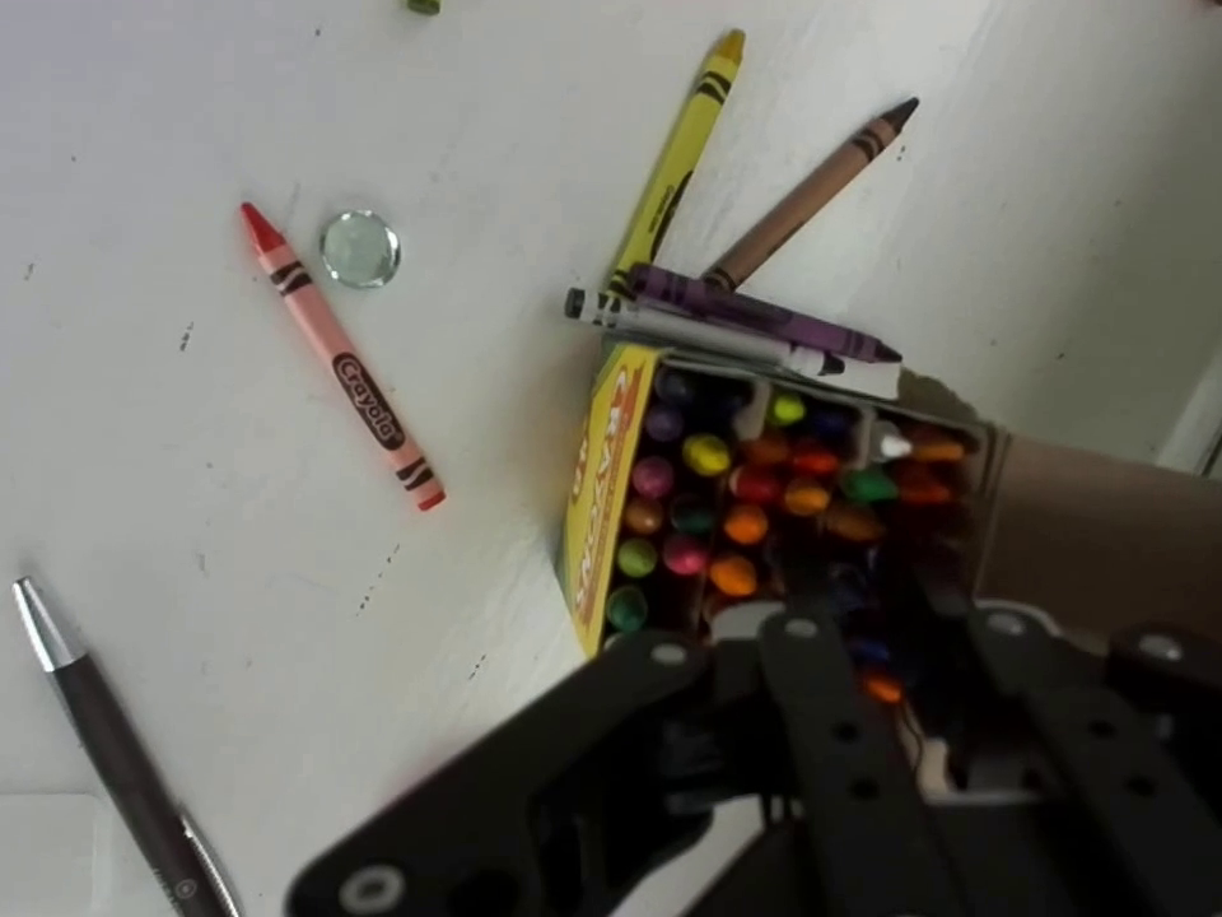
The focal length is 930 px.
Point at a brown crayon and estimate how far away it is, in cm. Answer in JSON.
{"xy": [849, 161], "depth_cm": 27.1}
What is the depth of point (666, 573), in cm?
19.4
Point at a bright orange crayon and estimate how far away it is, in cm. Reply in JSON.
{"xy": [334, 348], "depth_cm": 24.7}
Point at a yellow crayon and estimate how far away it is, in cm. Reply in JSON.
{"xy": [667, 182], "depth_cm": 25.8}
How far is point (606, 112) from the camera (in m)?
0.26
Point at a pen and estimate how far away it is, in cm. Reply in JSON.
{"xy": [164, 832], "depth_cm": 25.9}
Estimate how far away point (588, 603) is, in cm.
21.4
